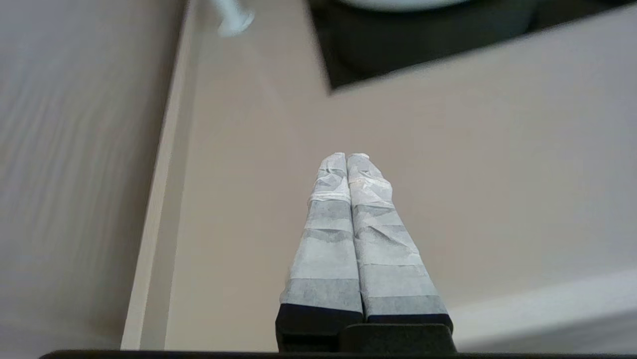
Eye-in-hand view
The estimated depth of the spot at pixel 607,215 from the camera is 9.4 inches.
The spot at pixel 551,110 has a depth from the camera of 11.6 inches.
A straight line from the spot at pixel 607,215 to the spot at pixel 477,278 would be 4.2 inches long.
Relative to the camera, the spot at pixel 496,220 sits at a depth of 10.1 inches.
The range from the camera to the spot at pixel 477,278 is 9.3 inches.
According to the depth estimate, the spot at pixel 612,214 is 9.4 inches from the camera.
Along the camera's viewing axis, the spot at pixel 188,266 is 11.8 inches out.
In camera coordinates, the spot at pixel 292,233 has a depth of 11.5 inches.
